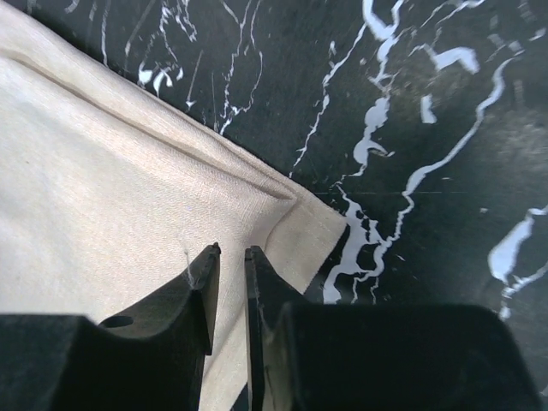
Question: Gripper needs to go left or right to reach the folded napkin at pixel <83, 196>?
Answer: left

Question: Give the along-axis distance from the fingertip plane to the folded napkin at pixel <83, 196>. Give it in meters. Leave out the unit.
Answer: 0.078

